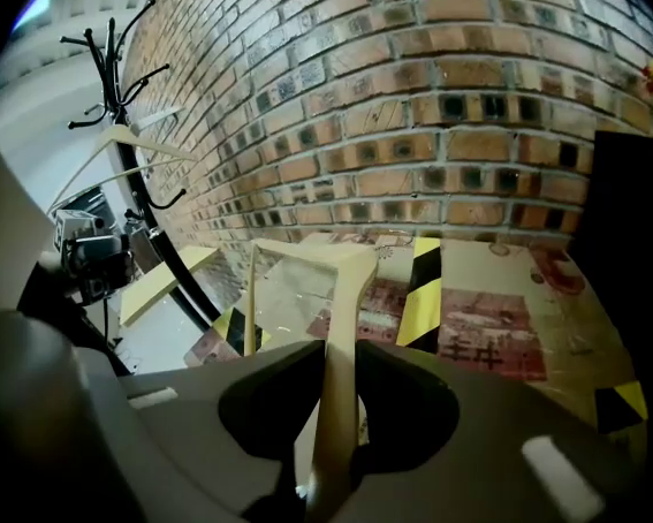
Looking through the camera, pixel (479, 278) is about 207 mm away.
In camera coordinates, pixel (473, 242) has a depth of 271 mm.
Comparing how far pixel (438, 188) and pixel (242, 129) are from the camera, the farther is pixel (242, 129).
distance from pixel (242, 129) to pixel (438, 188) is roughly 503 mm
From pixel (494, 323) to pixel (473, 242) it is 188 mm.
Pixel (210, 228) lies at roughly 817 mm from the camera.
